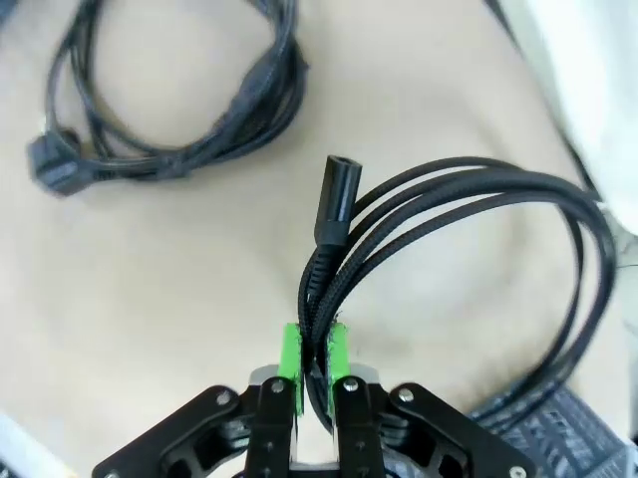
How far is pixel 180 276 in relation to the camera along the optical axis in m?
0.222

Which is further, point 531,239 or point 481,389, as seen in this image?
point 481,389

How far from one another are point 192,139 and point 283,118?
5.8 centimetres

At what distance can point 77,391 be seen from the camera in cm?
25.6

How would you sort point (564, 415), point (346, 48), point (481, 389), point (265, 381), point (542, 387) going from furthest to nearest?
point (481, 389) > point (542, 387) > point (564, 415) > point (346, 48) > point (265, 381)

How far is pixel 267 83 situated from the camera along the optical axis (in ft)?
0.524

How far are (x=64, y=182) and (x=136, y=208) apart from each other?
0.166 feet

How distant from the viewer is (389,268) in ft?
0.736

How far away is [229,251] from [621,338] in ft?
1.224

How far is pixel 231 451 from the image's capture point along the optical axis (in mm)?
97

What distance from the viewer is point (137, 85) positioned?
0.592 ft

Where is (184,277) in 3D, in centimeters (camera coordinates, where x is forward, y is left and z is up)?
(22.2, 8.6, -1.9)

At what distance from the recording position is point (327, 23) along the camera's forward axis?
0.174 metres

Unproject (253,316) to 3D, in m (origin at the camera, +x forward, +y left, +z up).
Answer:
(0.233, 0.042, -0.045)

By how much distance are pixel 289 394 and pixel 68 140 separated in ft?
0.590

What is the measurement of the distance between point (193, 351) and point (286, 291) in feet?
0.277

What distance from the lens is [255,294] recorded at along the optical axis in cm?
22.8

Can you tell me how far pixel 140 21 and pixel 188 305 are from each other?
0.186m

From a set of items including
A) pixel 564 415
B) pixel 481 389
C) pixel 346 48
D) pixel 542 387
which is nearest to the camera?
pixel 346 48

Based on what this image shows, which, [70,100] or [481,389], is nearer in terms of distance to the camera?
[70,100]

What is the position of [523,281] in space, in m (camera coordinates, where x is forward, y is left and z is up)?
(0.232, -0.149, -0.025)

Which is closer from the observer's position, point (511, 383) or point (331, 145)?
point (331, 145)

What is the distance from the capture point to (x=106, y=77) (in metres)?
0.177
